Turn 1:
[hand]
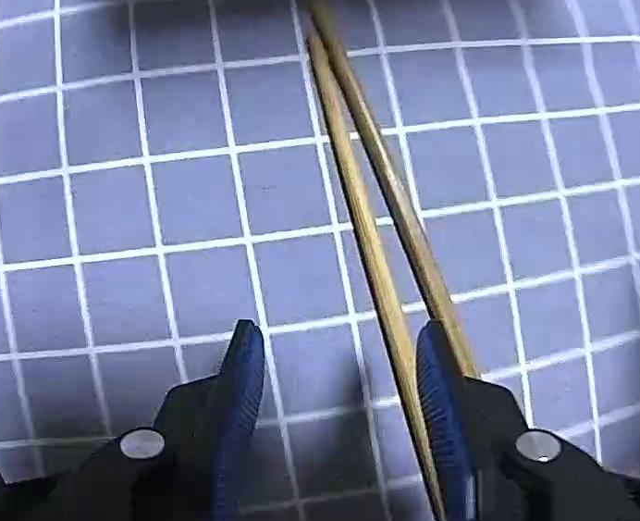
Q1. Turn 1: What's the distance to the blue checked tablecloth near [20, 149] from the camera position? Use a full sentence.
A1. From the lens, the blue checked tablecloth near [20, 149] is about 0.17 m away.

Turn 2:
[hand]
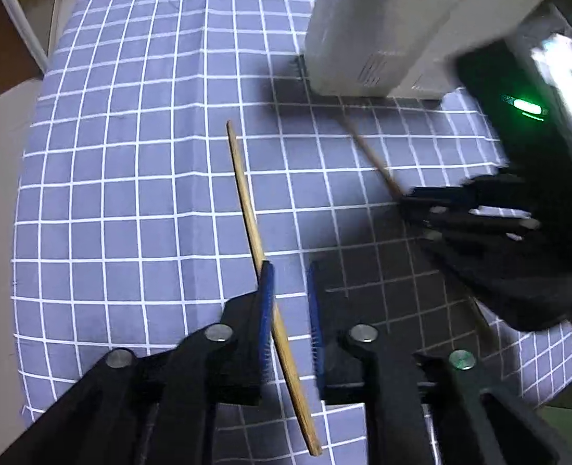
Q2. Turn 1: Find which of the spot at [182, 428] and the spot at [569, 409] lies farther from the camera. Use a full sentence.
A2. Comparing the spot at [569, 409] and the spot at [182, 428], the more distant object is the spot at [569, 409].

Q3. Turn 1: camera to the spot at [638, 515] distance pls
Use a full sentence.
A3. The z-distance from the camera to the spot at [638, 515] is 0.07 m.

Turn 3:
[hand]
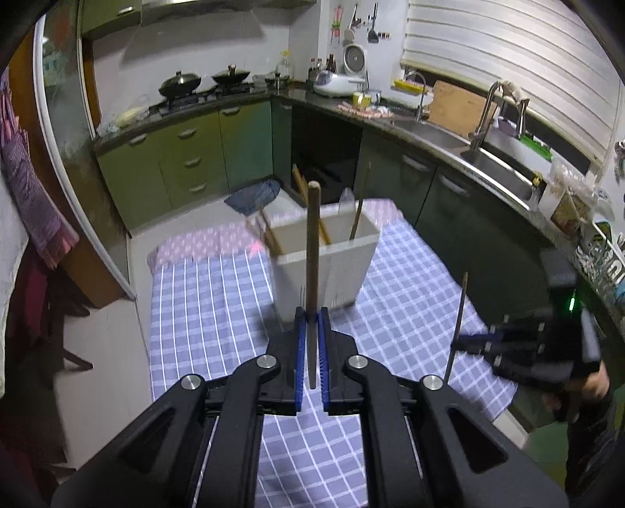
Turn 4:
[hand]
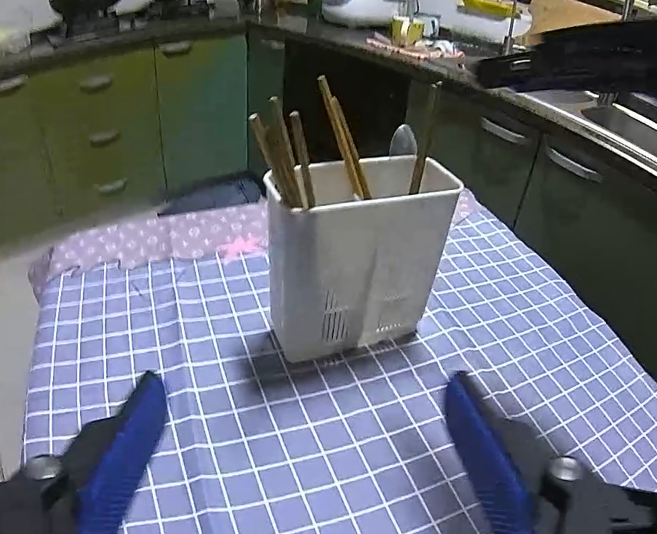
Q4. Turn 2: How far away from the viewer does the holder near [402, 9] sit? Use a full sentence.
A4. The camera sees the holder near [402, 9] at a depth of 0.14 m.

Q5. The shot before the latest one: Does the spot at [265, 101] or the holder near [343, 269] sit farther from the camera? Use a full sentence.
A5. Comparing the holder near [343, 269] and the spot at [265, 101], the more distant object is the spot at [265, 101].

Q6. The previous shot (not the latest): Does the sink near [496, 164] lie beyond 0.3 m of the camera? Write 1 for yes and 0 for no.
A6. 1

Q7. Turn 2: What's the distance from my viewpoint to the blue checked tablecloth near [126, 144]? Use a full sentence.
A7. From where the picture was taken, the blue checked tablecloth near [126, 144] is about 0.21 m away.

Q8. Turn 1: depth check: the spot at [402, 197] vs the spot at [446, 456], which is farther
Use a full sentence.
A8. Of the spot at [402, 197] and the spot at [446, 456], the one sitting further away is the spot at [402, 197].

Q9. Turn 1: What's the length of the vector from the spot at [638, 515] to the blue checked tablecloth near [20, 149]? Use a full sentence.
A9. As the crow flies, the spot at [638, 515] to the blue checked tablecloth near [20, 149] is 0.19 m.

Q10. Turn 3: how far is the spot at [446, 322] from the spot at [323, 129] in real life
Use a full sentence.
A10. Taking depth into account, the spot at [323, 129] and the spot at [446, 322] are 1.19 m apart.

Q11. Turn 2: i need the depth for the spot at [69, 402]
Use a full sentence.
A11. From the lens, the spot at [69, 402] is about 0.05 m away.

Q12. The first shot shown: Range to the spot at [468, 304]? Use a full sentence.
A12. The depth of the spot at [468, 304] is 0.18 m.

